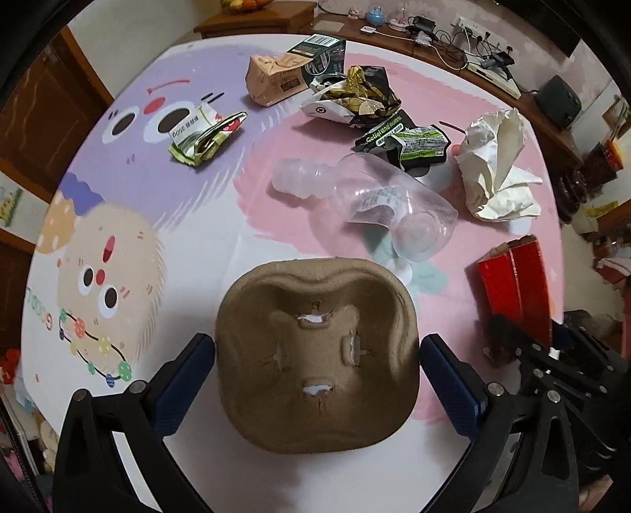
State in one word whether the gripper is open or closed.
Open

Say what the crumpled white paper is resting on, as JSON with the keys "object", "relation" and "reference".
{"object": "crumpled white paper", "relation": "on", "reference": "round table"}

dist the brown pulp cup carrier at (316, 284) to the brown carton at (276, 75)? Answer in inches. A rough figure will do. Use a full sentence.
The Euclidean distance from the brown pulp cup carrier at (316, 284) to the brown carton at (276, 75) measures 7in.

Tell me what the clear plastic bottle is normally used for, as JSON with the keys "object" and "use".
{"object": "clear plastic bottle", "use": "holding drinks or other liquids"}

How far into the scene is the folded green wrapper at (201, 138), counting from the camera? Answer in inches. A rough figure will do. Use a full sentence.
The camera sees the folded green wrapper at (201, 138) at a depth of 6in.

